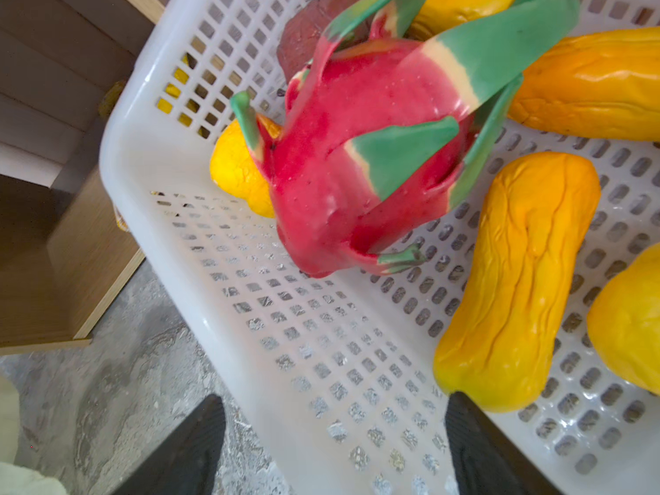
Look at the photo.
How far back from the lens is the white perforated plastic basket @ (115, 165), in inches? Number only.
7.3
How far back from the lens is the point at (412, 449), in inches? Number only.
4.8
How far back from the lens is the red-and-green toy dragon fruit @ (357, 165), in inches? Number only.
3.6
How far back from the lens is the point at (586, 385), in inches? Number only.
5.1
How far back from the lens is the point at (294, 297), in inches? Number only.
6.2
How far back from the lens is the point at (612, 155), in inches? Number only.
5.4
